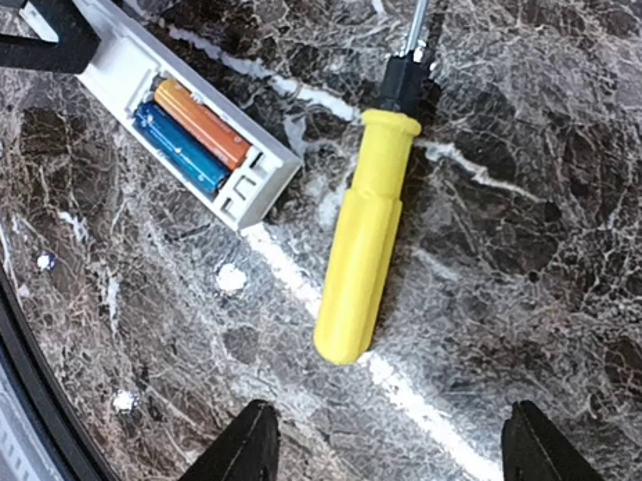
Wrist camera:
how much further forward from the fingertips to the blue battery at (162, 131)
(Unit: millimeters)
79 mm in the pointing direction.

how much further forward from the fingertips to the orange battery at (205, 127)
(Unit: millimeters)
80 mm in the pointing direction.

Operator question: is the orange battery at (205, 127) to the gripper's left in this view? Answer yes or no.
yes

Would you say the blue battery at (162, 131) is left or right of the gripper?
Left.

